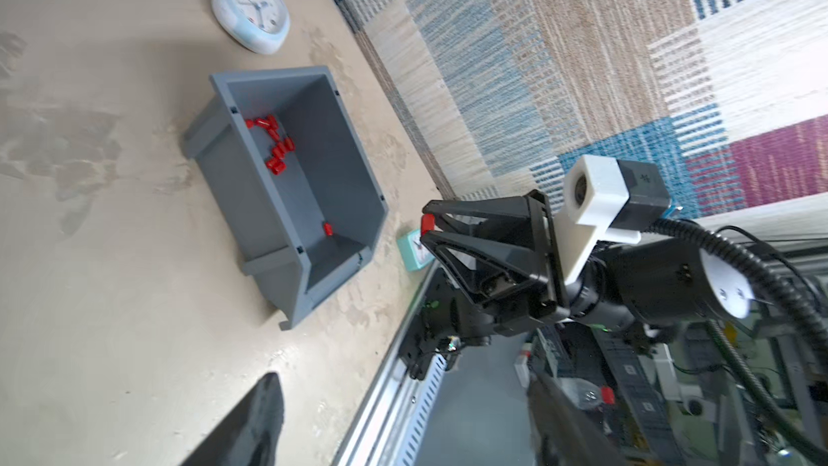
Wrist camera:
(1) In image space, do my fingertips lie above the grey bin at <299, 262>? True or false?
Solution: false
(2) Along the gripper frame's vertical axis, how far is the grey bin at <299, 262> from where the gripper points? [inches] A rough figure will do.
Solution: down 4in
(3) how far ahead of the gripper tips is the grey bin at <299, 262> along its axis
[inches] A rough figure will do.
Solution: 8in
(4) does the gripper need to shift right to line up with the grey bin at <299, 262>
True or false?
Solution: false
